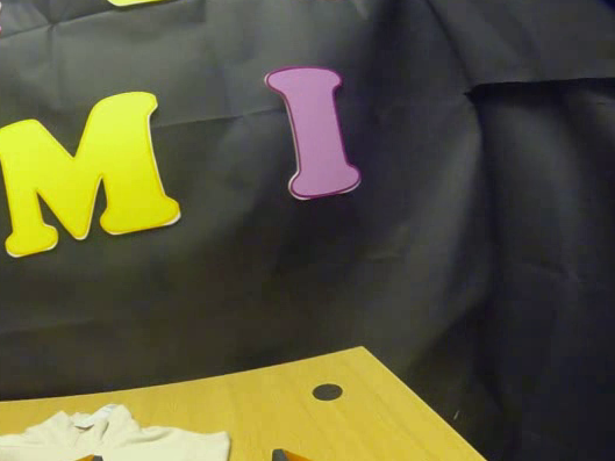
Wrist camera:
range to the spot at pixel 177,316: 667 millimeters
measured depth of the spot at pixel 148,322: 649 millimeters
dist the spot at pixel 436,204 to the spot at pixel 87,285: 755 millimeters
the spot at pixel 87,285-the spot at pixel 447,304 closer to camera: the spot at pixel 87,285
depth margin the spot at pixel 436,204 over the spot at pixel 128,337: 171 millimeters
